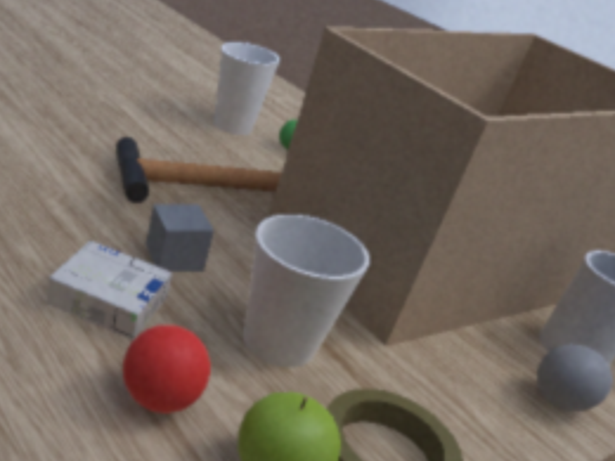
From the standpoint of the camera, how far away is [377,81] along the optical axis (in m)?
0.661

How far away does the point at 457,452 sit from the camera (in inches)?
21.83

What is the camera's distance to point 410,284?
0.654 metres

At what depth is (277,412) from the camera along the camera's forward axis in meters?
0.479

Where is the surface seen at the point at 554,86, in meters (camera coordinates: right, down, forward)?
(0.259, -0.153, 0.875)

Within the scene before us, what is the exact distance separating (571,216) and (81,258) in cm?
45.3

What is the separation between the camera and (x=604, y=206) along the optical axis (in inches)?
30.33

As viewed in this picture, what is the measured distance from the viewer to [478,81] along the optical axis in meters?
0.875

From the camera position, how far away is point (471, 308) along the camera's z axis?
736mm

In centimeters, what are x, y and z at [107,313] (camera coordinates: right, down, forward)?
(-16.3, 6.8, 58.1)

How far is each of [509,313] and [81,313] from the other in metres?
0.435

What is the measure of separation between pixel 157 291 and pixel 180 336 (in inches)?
4.25

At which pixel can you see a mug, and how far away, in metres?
[609, 310], 0.712 metres

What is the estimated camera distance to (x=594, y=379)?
0.648 metres

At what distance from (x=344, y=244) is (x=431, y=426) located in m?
0.160

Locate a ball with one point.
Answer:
(166, 369)
